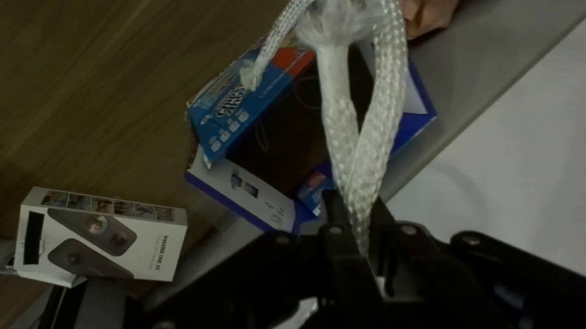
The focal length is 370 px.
What's the distance to the surface at (159, 70) from the camera position? Answer in centimetres. -> Looking through the camera, the surface at (159, 70) is about 55.1 centimetres away.
What's the distance to the surface at (105, 174) from the camera position? Answer in centimetres. -> Looking through the camera, the surface at (105, 174) is about 59.0 centimetres away.
What's the distance to the surface at (520, 185) from the camera position? Answer in centimetres. -> Looking through the camera, the surface at (520, 185) is about 37.3 centimetres away.
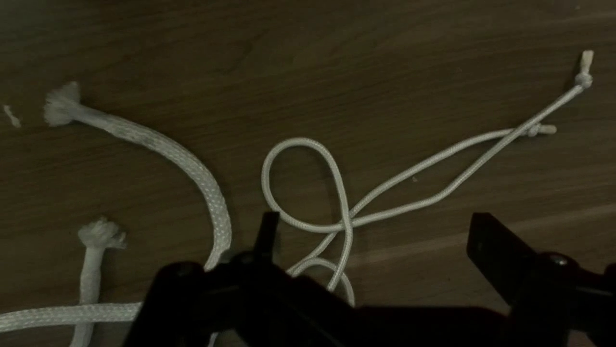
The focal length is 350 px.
What's the distance to the surface at (26, 169) from the camera position? Answer in centimetres. -> Looking through the camera, the surface at (26, 169) is about 26.5 centimetres away.
What's the distance to the surface at (571, 245) from the camera position? Answer in centimetres. -> Looking through the camera, the surface at (571, 245) is about 34.5 centimetres away.
What's the distance to the surface at (534, 191) from the camera position? Answer in centimetres. -> Looking through the camera, the surface at (534, 191) is about 32.4 centimetres away.
